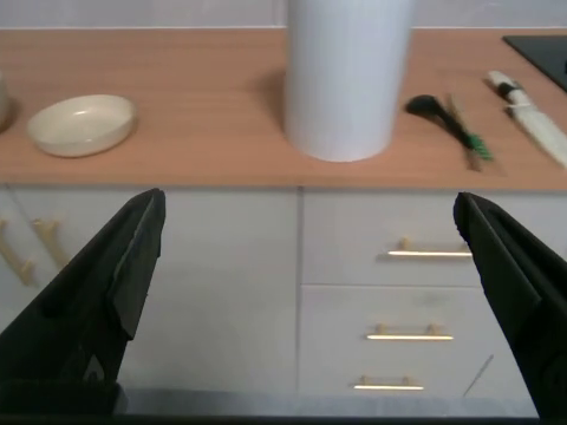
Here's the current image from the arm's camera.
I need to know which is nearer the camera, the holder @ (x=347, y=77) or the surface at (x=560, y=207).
the holder @ (x=347, y=77)

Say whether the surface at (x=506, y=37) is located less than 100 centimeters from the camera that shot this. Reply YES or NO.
YES

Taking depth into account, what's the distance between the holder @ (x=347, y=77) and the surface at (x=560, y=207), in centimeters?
32.5 centimeters

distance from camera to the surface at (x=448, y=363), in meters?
0.778 meters

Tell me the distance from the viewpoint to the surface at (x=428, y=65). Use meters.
0.681 meters

